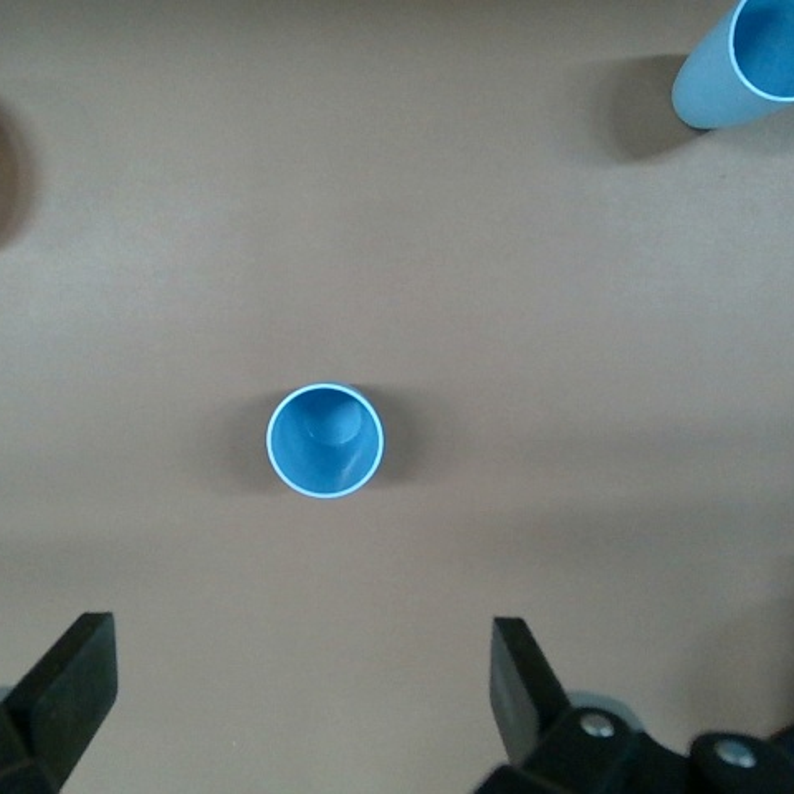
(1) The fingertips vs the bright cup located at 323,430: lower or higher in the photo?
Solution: lower
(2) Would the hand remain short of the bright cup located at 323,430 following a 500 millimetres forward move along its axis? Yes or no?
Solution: no
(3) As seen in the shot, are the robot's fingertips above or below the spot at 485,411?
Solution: below
